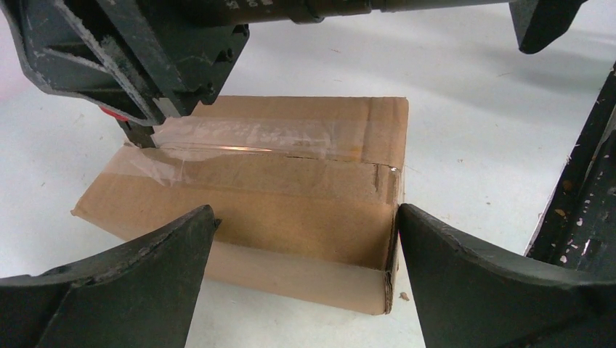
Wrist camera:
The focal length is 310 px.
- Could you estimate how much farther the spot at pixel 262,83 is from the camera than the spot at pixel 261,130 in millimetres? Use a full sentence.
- Taking the spot at pixel 261,130 as the reference, the spot at pixel 262,83 is farther away by 214mm.
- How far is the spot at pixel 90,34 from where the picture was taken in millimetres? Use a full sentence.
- The estimated depth of the spot at pixel 90,34 from the camera is 88mm.
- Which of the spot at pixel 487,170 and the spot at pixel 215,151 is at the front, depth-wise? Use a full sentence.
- Looking at the spot at pixel 487,170 and the spot at pixel 215,151, what sits nearer the lens is the spot at pixel 215,151.
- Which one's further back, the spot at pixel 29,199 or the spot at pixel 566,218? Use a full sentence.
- Comparing the spot at pixel 566,218 and the spot at pixel 29,199, the more distant object is the spot at pixel 29,199.
